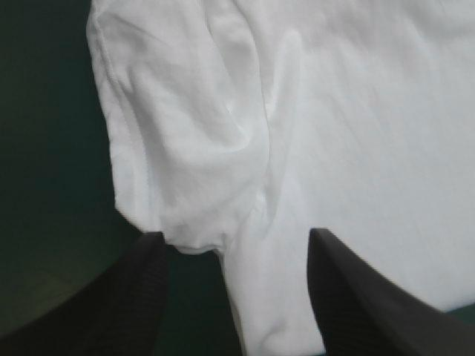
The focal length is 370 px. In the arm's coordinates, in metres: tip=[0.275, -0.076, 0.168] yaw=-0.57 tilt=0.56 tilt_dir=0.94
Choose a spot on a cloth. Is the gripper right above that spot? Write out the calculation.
Cloth: at (268, 120)
Going straight down, the gripper lands at: (231, 245)
Offset right in the picture ≈ 0.024 m
Offset up in the picture ≈ 0.074 m
Picture right, in the arm's axes = (cos(yaw), sin(yaw)) = (cos(-0.57), sin(-0.57)) = (0.842, -0.540)
Picture up, in the arm's axes = (-sin(yaw), cos(yaw)) = (0.540, 0.842)
Move = offset right × picture right + offset up × picture up = 0.024 × (0.842, -0.540) + 0.074 × (0.540, 0.842) = (0.060, 0.049) m
New position = tip + move = (0.275, -0.076) + (0.060, 0.049) = (0.335, -0.027) m
Distance to move = √(0.060² + 0.049²) = 0.077 m
Lined up (within 0.02 m)? 0.077 ≥ 0.02, so no
